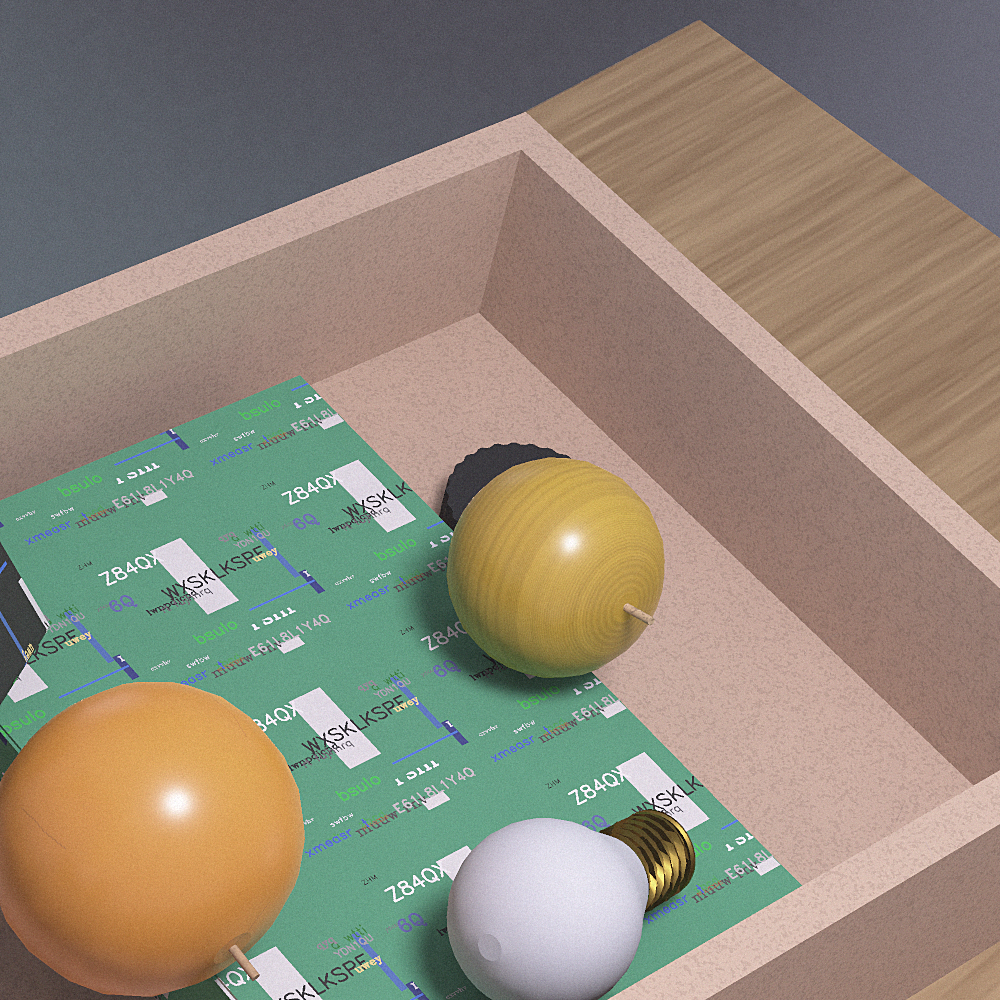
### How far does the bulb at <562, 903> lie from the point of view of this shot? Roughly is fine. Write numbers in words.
Ninety-six centimetres.

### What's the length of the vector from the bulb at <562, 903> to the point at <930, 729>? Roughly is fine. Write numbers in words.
Twenty-two centimetres.

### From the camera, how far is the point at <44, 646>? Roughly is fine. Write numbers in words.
One hundred five centimetres.

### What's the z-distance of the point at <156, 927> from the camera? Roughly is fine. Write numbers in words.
Ninety-three centimetres.

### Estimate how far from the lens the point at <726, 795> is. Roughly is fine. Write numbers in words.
One hundred eleven centimetres.

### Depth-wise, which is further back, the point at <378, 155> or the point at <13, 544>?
The point at <378, 155>.

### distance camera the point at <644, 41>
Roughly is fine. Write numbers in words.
Two hundred thirty-nine centimetres.

